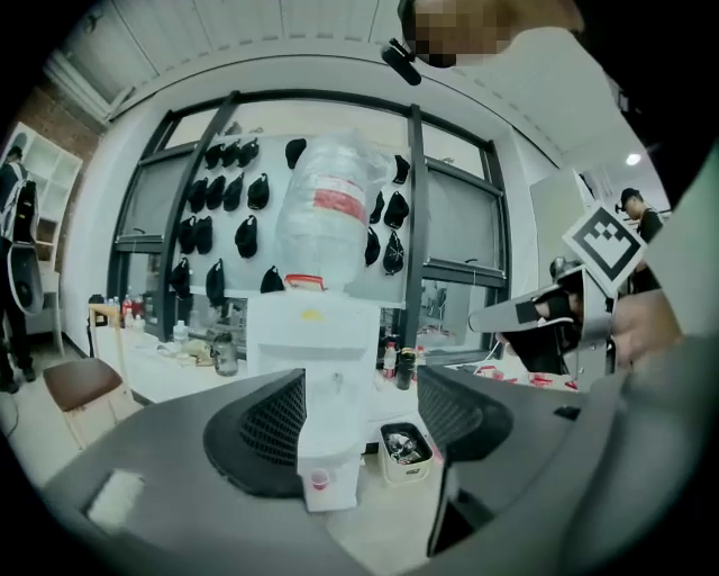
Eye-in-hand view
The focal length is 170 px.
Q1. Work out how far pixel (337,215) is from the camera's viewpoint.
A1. 0.402 metres

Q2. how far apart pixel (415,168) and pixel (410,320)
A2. 1.057 metres

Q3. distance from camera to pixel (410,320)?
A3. 1.005 metres

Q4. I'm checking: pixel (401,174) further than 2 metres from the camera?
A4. no

